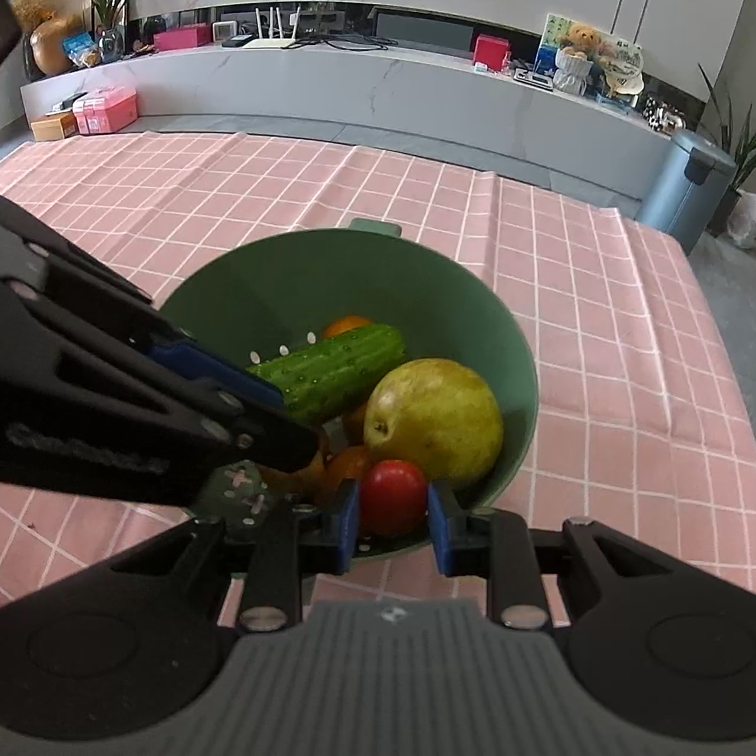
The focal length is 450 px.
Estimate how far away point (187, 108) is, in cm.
155.1
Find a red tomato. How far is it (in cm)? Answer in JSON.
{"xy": [394, 492], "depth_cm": 15.0}
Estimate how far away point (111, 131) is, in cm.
147.0
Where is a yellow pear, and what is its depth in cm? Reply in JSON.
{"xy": [433, 414], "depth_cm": 17.8}
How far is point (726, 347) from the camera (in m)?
1.041
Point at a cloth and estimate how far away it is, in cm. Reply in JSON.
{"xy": [644, 444], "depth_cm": 29.1}
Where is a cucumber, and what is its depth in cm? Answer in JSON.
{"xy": [324, 379], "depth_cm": 20.3}
